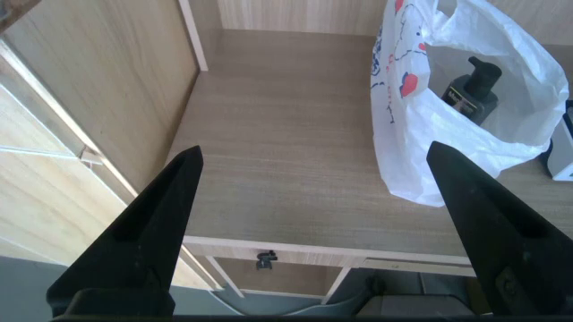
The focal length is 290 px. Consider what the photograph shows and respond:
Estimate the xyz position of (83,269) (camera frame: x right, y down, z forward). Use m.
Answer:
(-0.048, 0.025, 0.073)

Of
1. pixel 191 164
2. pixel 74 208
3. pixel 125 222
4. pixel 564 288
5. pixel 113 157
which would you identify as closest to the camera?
pixel 564 288

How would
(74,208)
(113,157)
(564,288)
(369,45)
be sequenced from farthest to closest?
(369,45) → (74,208) → (113,157) → (564,288)

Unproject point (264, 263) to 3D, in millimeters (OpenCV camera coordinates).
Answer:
(-23, 141, 430)

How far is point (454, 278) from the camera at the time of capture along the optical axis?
99.4 cm

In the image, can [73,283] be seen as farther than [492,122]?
No

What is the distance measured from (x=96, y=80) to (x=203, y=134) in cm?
17.6

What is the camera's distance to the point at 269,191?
41.5cm

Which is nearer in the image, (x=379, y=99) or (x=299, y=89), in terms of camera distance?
(x=379, y=99)

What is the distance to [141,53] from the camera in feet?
1.281

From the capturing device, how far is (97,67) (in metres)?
0.318

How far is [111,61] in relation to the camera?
0.339 m

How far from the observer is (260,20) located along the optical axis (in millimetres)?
608

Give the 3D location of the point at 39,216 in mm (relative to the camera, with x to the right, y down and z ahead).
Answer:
(-411, 85, 511)

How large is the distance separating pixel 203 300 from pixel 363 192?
78.3cm

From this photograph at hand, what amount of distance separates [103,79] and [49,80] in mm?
69

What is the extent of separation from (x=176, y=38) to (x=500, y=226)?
1.652 ft

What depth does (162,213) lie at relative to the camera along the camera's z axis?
94 mm

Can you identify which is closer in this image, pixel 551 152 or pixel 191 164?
pixel 191 164

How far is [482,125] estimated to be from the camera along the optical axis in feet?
1.448

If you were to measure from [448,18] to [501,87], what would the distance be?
125mm

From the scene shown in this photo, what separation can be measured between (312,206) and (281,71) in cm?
28.4

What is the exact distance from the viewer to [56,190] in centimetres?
40.5
